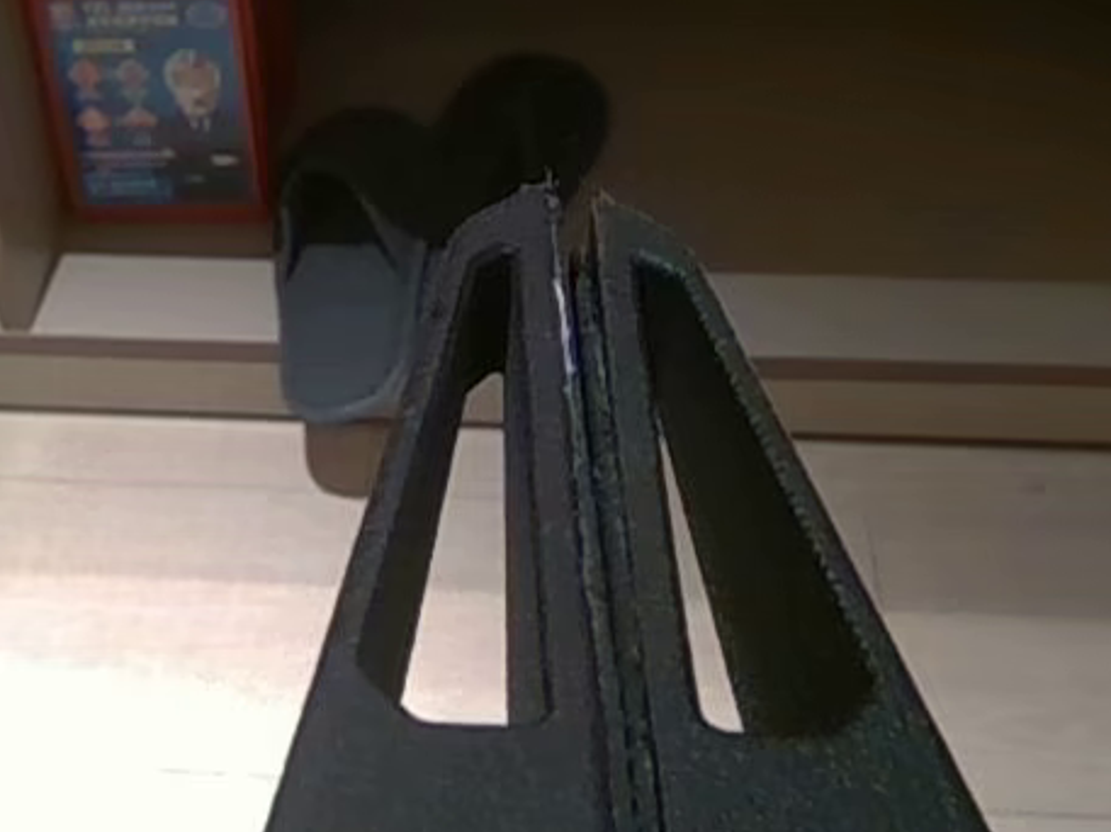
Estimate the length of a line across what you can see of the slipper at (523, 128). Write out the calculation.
True size ~ 12.6 cm
Edge pixels: (439, 142), (609, 115)
Size in pixels = sqrt((609 - 439)**2 + (142 - 115)**2) = 172 px
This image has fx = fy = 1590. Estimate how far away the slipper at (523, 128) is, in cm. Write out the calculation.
Distance = focal length * true size / size in pixels = 1590 * 12.6 / 172 = 116.5 cm
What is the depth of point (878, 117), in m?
1.129
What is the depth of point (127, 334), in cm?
100.5
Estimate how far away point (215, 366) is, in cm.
101.0
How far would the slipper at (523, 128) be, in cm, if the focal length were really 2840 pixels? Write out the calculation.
Distance = focal length * true size / size in pixels = 2840 * 12.6 / 172 = 208.0 cm
